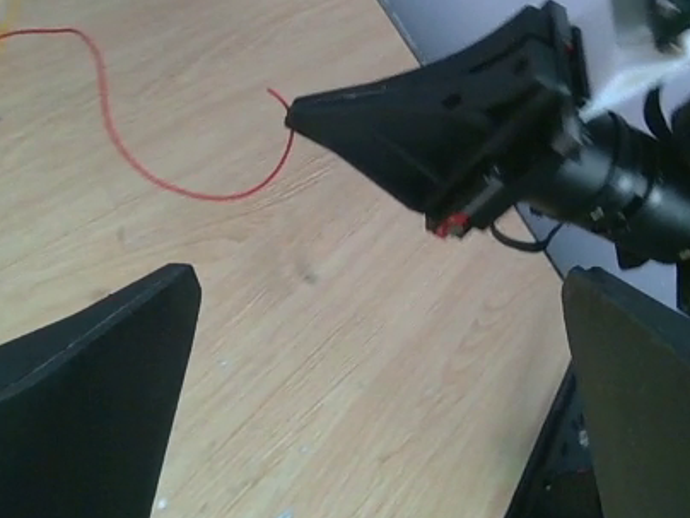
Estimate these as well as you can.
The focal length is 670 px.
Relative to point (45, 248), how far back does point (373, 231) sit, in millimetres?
Around 188 mm
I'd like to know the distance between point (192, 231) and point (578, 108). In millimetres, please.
Around 288 mm
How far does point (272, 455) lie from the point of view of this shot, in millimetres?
Around 457 mm
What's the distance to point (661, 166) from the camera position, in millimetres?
Around 295 mm
